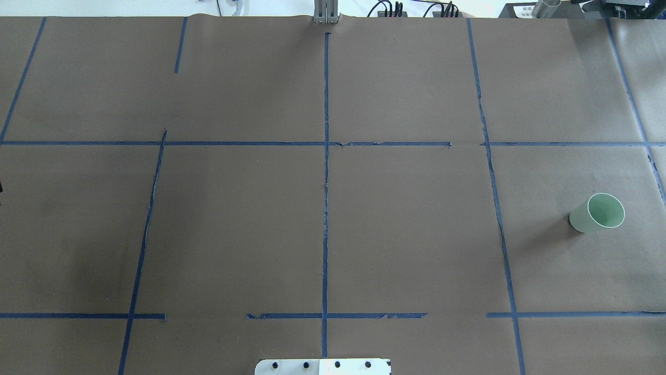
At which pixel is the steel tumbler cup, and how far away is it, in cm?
(541, 10), 107.9 cm
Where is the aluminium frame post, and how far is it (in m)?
(325, 11), 0.992 m
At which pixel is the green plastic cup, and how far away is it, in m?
(602, 211), 0.800 m
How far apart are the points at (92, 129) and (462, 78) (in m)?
0.960
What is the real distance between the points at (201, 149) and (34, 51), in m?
0.574
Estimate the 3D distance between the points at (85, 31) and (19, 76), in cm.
20.5
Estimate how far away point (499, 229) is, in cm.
82.3
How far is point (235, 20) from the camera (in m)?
1.034
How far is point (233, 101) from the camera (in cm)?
93.7
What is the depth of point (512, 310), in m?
0.763
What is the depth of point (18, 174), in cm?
85.7
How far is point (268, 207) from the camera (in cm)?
83.9
